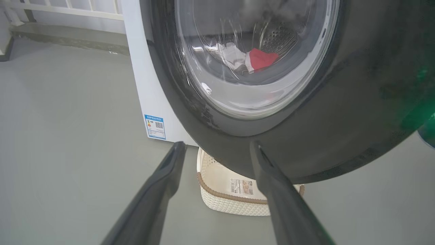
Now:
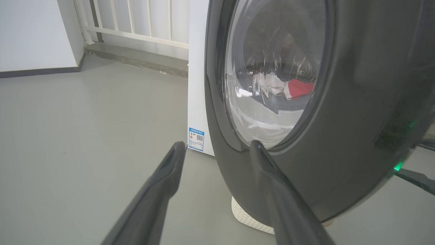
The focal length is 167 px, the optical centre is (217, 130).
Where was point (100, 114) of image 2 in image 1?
[37, 110]
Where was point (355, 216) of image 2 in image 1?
[321, 183]
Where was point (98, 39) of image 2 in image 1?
[29, 18]
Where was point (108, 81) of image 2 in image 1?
[45, 69]
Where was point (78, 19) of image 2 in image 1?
out of view
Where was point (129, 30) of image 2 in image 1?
[64, 4]
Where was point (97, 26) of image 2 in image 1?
[22, 1]
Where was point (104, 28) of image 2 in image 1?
[32, 4]
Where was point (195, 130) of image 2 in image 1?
[152, 117]
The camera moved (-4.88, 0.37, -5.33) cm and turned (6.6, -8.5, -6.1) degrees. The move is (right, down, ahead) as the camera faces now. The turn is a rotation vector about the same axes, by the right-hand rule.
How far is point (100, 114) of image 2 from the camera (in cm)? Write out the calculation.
Same point in image 1: (37, 110)
Lens distortion: too large to triangulate
Depth by eye: about 84.5 cm
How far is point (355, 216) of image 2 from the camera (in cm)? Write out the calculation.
Same point in image 1: (321, 183)
Lens distortion: too large to triangulate
Depth by eye: about 64.8 cm
